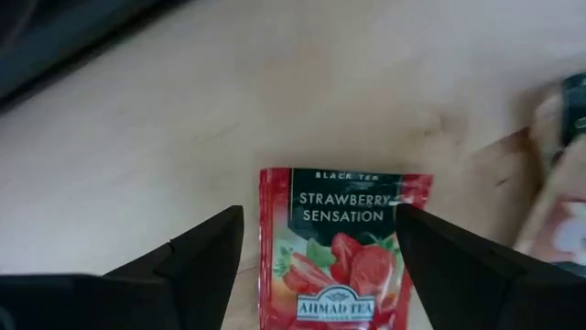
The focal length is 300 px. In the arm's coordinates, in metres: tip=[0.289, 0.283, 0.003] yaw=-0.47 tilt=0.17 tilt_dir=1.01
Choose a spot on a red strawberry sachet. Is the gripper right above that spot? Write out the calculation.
Red strawberry sachet: at (341, 243)
Going straight down, the gripper lands at: (321, 216)
Offset right in the picture ≈ 0.008 m
Offset up in the picture ≈ -0.012 m
Picture right, in the arm's axes = (cos(yaw), sin(yaw)) = (cos(-0.47), sin(-0.47)) = (0.892, -0.453)
Picture up, in the arm's axes = (-sin(yaw), cos(yaw)) = (0.453, 0.892)
Move = offset right × picture right + offset up × picture up = 0.008 × (0.892, -0.453) + (-0.012) × (0.453, 0.892) = (0.002, -0.014) m
New position = tip + move = (0.289, 0.283) + (0.002, -0.014) = (0.291, 0.269) m
Distance to move = √(0.002² + (-0.014)²) = 0.014 m
Lined up (within 0.02 m)? 0.014 < 0.02, so yes
